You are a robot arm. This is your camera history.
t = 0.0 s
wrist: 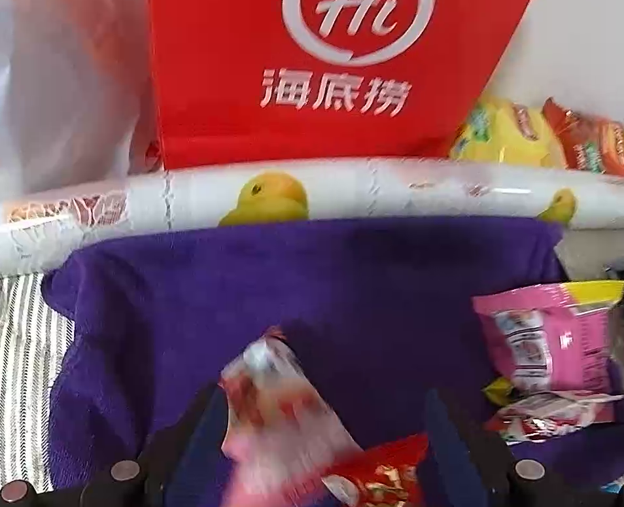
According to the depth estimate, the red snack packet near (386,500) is 15cm from the camera.
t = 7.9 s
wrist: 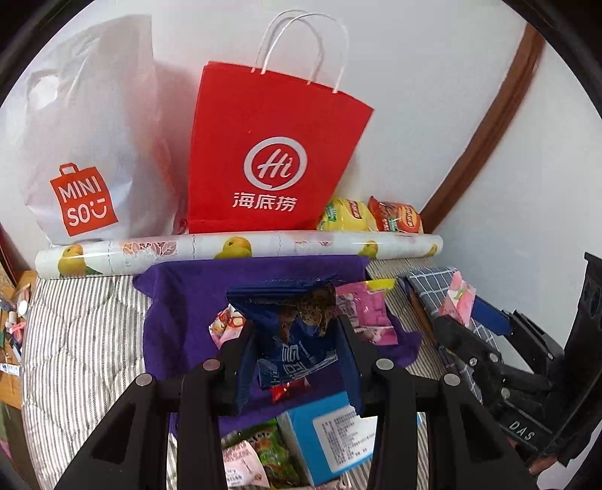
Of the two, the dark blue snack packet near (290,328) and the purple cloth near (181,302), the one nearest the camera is the dark blue snack packet.
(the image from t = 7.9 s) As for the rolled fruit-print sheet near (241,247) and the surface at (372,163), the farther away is the surface at (372,163).
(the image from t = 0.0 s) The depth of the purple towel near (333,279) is 26cm.
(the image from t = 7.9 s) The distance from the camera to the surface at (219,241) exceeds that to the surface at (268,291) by 20cm.
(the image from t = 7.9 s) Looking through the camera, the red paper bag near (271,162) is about 28cm away.
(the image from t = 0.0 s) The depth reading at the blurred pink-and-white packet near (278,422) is 15cm.
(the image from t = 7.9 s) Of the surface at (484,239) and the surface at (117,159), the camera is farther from the surface at (484,239).
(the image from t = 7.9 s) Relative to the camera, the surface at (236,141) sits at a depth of 24cm.
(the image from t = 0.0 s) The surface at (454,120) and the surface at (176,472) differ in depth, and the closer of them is the surface at (176,472).
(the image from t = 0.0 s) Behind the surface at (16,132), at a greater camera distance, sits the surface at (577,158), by 21cm.
